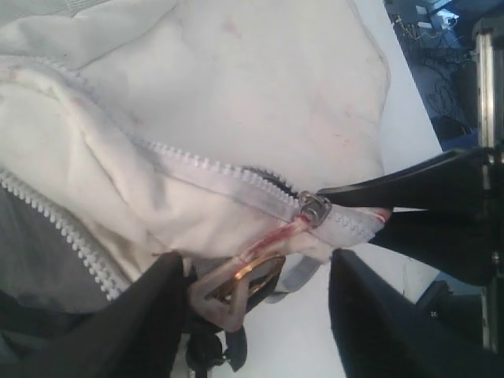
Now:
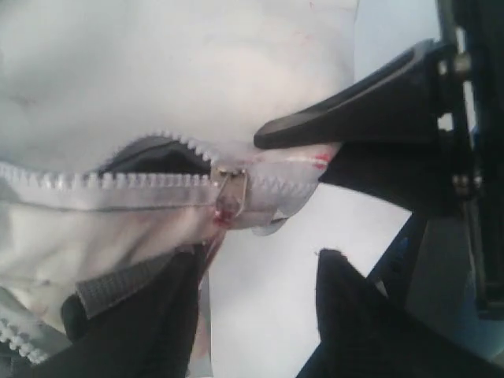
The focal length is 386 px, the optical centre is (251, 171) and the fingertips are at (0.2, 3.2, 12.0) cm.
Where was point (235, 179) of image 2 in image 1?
[318, 204]
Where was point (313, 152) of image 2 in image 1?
[374, 210]
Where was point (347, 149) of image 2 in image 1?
[395, 218]
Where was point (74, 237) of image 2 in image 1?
[214, 214]
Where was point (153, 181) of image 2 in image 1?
[269, 188]
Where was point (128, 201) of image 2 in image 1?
[251, 198]
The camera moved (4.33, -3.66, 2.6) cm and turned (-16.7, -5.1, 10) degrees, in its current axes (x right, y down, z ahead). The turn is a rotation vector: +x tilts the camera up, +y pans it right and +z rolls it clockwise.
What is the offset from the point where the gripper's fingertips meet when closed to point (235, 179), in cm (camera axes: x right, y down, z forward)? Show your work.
In image 1: (318, 204)
Lens distortion: small
Corrected for the turn = (318, 204) rotated by (16.7, 5.1, -10) degrees = (351, 74)
Disparity in x = 351 - 235 = 116 px
Pixels from centre = 351 - 251 = 100 px
Depth = (focal length * move right - pixels from centre * move ahead) / disparity = (386 * 4.33 - 100 * 2.6) / 116 = (1671.38 - 260) / 116 = 1411.38 / 116 = 12.2 cm
Right of the camera = (x - centre x) * depth / focal length = (235 - 251) * 12.2 / 386 = -0.5 cm
Down from the camera = (y - centre y) * depth / focal length = (179 - 171) * 12.2 / 386 = 0.3 cm
From the fingertips = (right, down, depth) - fingertips = (-0.5, 0.3, 12.2) - (0.2, 3.2, 12.0) = (-0.7, -2.9, 0.2) cm
Would closing now pinch that exact spot? no
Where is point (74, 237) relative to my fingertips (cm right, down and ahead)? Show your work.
In image 1: (214, 214)
Lens distortion: small
Corrected for the turn = (214, 214) rotated by (16.7, 5.1, -10) degrees = (247, 104)
Disparity in x = 247 - 74 = 173 px
Pixels from centre = 247 - 251 = -4 px
Depth = (focal length * move right - pixels from centre * move ahead) / disparity = (386 * 4.33 - (-4) * 2.6) / 173 = (1671.38 - (-10.4)) / 173 = 1681.78 / 173 = 9.7 cm
Right of the camera = (x - centre x) * depth / focal length = (74 - 251) * 9.7 / 386 = -4.4 cm
Down from the camera = (y - centre y) * depth / focal length = (237 - 171) * 9.7 / 386 = 1.7 cm
From the fingertips = (right, down, depth) - fingertips = (-4.4, 1.7, 9.7) - (0.2, 3.2, 12.0) = (-4.6, -1.5, -2.3) cm
Would closing now pinch that exact spot? no
